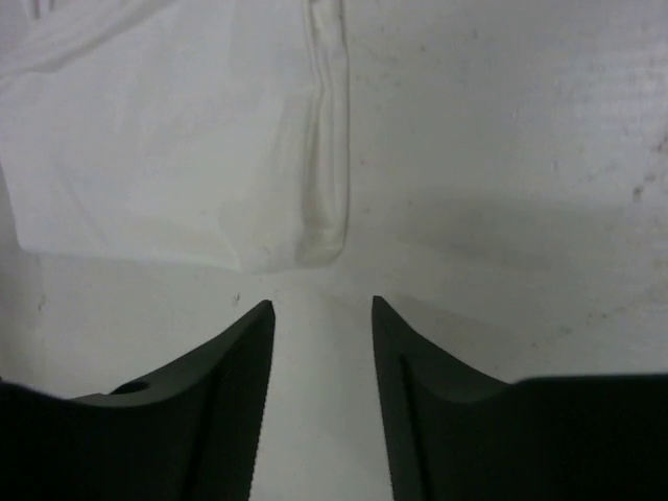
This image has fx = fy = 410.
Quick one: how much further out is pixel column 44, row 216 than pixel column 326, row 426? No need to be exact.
6 inches

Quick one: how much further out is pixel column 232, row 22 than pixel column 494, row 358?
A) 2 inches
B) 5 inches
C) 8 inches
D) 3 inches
A

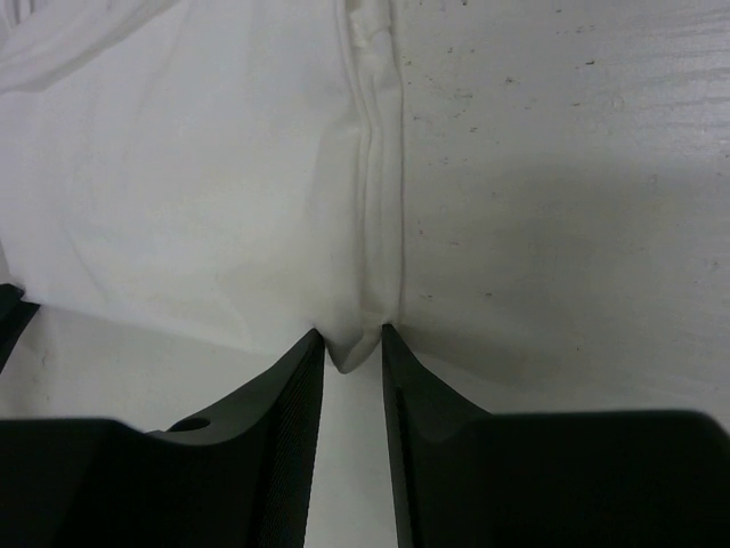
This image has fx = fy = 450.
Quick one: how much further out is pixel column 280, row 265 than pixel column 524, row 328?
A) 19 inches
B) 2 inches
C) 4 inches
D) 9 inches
B

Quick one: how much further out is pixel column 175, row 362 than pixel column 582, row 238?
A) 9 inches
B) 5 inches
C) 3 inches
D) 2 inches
B

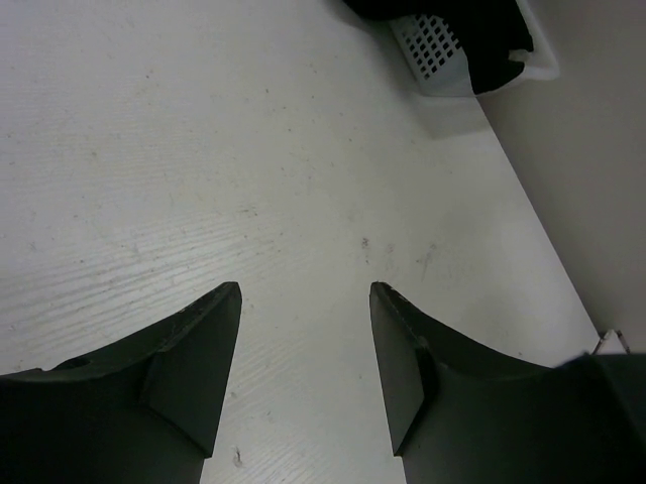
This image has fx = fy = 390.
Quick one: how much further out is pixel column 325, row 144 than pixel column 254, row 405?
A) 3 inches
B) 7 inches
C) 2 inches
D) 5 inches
D

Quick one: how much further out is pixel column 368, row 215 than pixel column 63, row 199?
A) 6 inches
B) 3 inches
A

